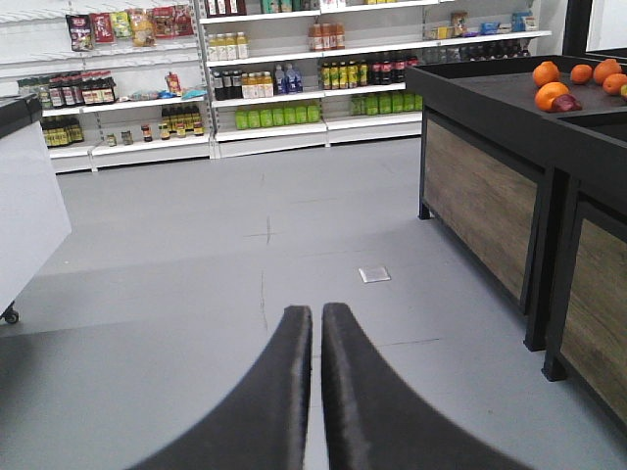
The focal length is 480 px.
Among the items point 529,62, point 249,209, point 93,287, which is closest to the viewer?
point 93,287

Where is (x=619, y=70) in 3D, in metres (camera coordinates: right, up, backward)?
(1.138, 0.556, -1.807)

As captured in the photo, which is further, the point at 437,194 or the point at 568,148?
the point at 437,194

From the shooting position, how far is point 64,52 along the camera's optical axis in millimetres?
3897

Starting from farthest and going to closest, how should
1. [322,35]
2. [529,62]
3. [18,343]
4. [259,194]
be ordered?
[322,35]
[259,194]
[529,62]
[18,343]

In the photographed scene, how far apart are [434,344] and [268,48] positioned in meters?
3.156

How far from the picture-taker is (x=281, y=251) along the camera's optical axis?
7.617 feet

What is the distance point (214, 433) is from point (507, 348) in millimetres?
1651

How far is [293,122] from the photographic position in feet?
13.437

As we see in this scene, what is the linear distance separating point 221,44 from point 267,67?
45.5 cm

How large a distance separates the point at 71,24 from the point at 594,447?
416.5 cm

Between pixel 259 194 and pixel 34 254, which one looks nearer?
pixel 34 254

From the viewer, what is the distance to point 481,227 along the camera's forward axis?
178.7cm

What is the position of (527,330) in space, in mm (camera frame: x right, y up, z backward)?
(672, -346, -1524)

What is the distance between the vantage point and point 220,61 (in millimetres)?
3743

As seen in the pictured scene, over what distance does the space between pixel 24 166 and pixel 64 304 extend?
27.37 inches

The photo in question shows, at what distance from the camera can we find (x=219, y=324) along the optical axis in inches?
70.91

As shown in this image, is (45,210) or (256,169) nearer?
(45,210)

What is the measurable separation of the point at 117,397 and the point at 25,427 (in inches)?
9.86

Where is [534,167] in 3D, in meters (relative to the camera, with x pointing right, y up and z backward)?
(0.626, 0.147, -1.375)

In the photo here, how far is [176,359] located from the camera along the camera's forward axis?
1.634 m

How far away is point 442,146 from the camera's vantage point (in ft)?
6.851

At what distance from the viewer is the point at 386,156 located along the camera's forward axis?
3637mm
